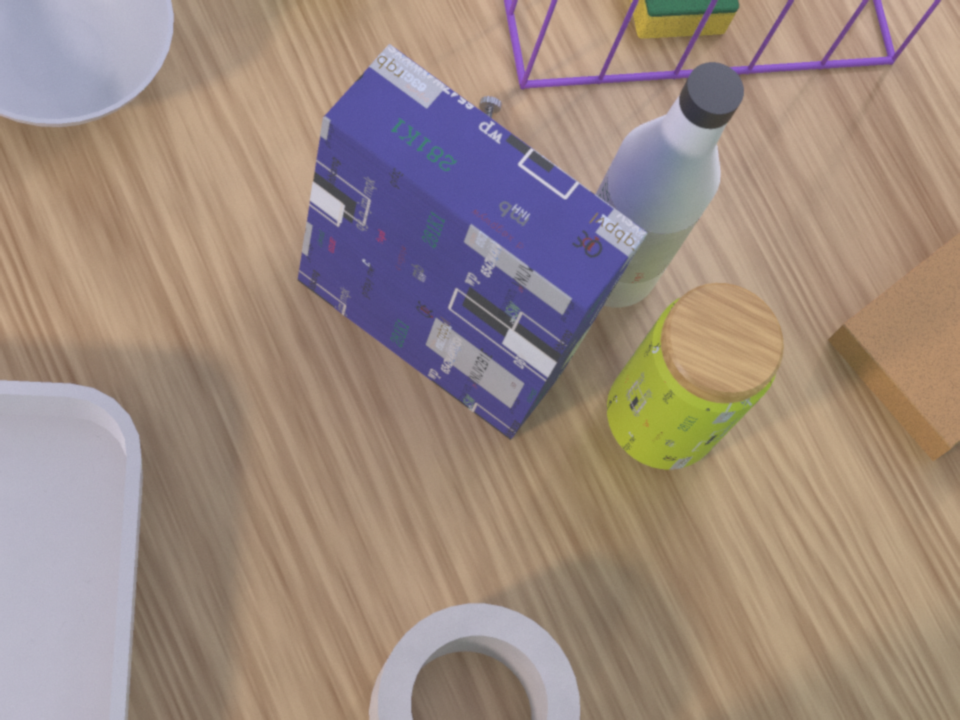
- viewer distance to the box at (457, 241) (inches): 34.6
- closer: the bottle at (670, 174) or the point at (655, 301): bottle at (670, 174)
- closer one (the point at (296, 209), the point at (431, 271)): point at (431, 271)
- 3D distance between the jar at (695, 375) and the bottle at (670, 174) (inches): 4.3
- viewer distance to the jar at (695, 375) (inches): 36.7
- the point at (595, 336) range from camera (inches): 42.6
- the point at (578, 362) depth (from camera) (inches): 42.3
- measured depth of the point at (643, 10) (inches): 45.0
